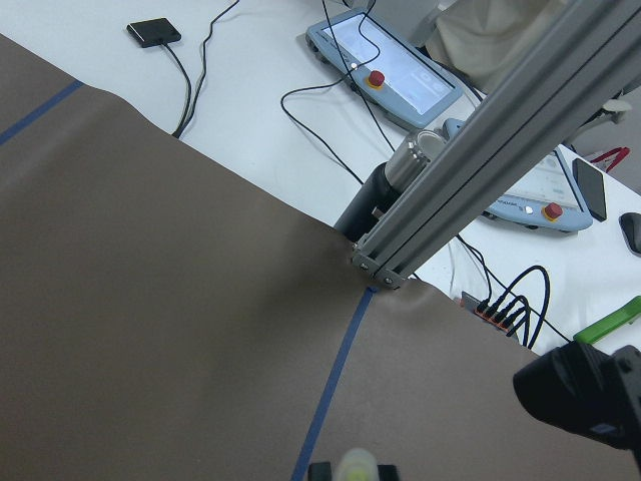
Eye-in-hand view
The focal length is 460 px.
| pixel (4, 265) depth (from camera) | 39.2 centimeters |
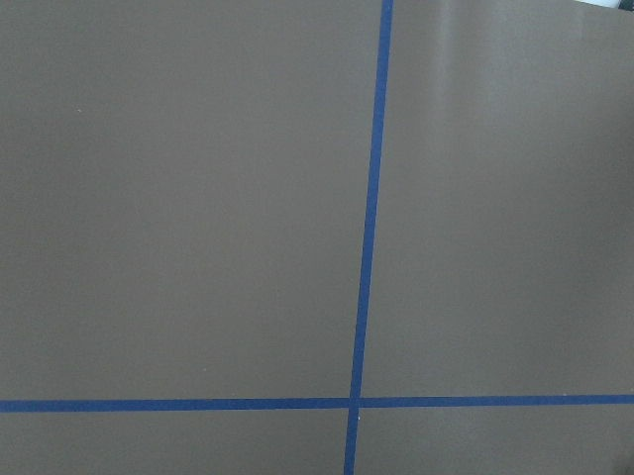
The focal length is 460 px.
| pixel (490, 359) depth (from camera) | 46.0 centimeters |
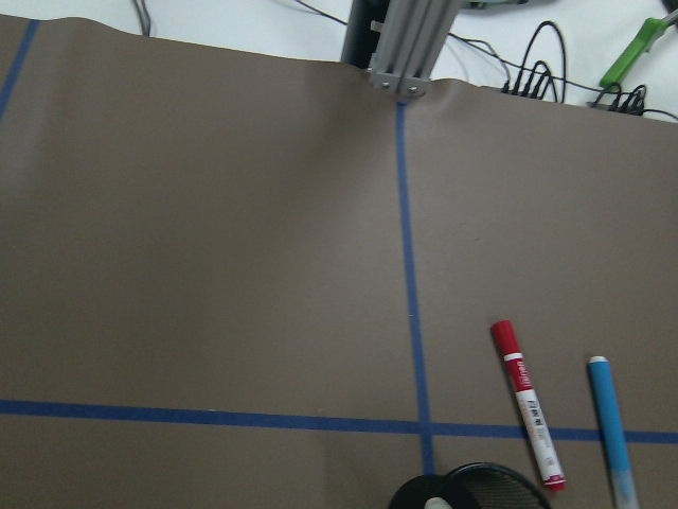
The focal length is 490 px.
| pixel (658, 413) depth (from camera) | 45.4 centimeters |
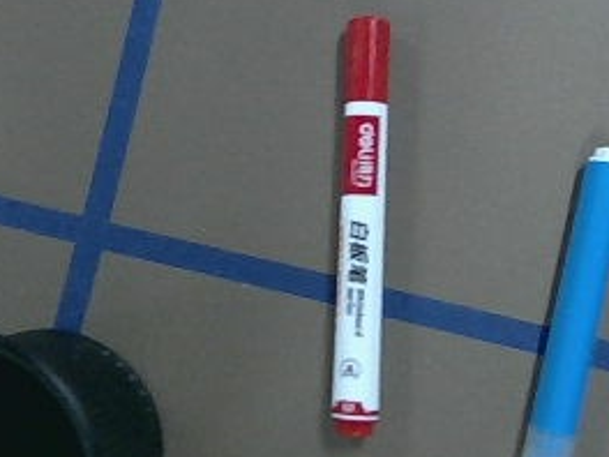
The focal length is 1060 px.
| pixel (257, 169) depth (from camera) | 38.0 centimeters |
